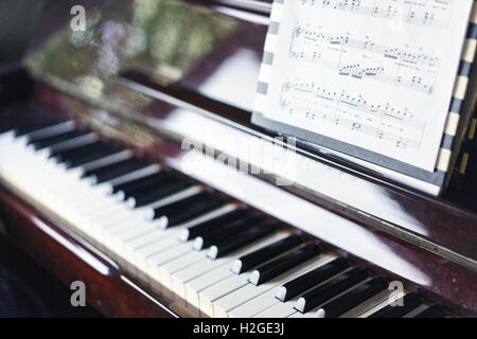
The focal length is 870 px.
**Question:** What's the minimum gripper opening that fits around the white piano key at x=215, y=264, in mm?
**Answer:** Approximately 26 millimeters.

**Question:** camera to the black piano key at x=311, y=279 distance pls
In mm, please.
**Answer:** Estimated at 865 millimeters.

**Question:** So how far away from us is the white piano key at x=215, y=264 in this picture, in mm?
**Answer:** It's 904 millimeters away.

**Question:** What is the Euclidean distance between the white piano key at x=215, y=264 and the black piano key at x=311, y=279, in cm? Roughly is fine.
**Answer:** The distance is about 10 centimeters.

